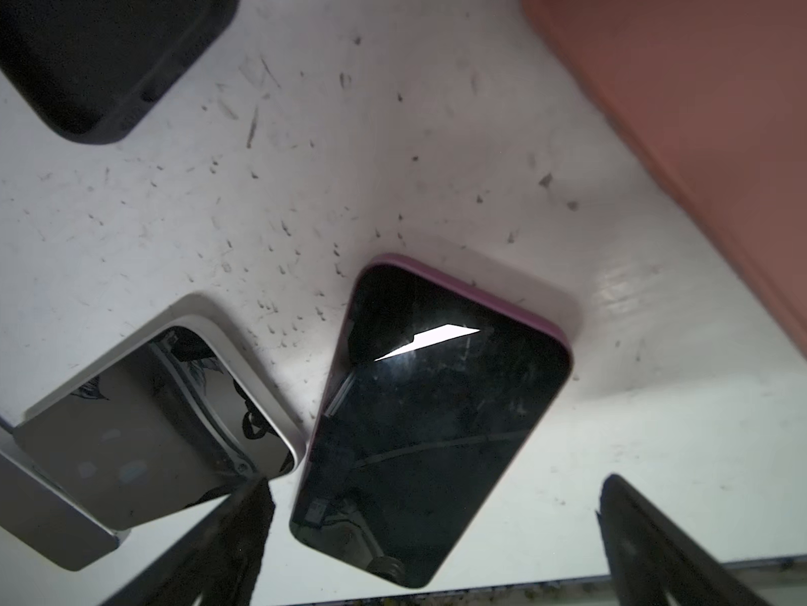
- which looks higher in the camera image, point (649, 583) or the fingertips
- the fingertips
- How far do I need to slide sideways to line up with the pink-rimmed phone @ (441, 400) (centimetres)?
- right by 0.3 centimeters
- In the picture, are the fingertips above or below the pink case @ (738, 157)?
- below
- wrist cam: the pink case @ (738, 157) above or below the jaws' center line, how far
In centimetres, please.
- up by 7.9 centimeters
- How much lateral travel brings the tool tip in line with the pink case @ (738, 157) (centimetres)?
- right by 7.7 centimeters
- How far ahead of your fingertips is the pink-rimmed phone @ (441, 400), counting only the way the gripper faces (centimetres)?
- about 2.8 centimeters
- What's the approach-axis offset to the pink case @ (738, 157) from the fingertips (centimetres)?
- about 2.8 centimeters
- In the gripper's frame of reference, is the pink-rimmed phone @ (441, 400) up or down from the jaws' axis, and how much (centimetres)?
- up by 0.6 centimeters
